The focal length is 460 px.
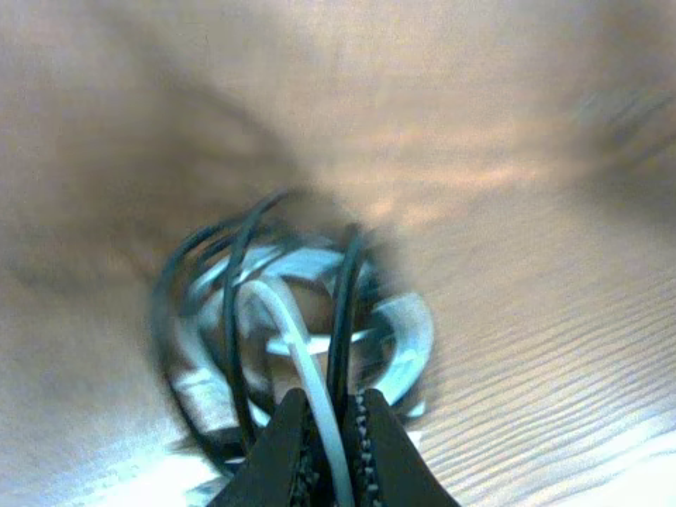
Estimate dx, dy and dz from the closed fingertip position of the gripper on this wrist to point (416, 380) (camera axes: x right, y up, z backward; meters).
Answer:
(0.037, -0.025, -0.115)

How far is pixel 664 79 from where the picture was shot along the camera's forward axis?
0.31m

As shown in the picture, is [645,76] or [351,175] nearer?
[351,175]

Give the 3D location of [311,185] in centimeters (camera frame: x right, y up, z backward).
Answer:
(-1.2, 3.1, -20.6)

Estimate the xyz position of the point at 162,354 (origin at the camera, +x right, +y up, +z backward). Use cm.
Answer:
(-6.7, -3.8, -17.4)

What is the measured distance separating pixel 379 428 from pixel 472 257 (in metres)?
0.17

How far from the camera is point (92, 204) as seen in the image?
173 mm

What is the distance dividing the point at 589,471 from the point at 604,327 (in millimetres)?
77

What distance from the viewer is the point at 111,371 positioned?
16.7 centimetres

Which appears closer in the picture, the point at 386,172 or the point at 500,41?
the point at 386,172

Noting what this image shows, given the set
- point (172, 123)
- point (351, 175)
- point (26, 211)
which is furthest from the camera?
point (351, 175)

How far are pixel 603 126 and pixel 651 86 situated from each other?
2.33 inches

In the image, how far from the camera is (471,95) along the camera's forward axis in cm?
24.6

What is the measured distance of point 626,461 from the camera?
247mm

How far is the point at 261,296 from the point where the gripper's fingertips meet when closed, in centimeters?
9.9

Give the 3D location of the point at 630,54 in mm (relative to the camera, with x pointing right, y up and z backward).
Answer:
(191, 130, -298)

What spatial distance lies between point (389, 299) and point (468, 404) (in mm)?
64

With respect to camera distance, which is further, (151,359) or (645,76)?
(645,76)

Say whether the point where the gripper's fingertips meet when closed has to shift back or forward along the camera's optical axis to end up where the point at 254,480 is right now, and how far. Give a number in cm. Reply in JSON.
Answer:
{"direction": "back", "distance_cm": 3.5}

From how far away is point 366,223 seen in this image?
0.21 metres

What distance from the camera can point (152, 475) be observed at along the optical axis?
6.58 inches

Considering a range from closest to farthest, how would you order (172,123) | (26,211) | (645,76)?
1. (26,211)
2. (172,123)
3. (645,76)

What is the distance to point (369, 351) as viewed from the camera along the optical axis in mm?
202

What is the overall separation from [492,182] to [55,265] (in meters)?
0.20

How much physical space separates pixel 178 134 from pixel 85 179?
4.0 centimetres

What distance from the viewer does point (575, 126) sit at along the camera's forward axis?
0.27m

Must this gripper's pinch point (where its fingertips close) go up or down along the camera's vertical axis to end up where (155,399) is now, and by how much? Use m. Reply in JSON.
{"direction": "down", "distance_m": 0.021}
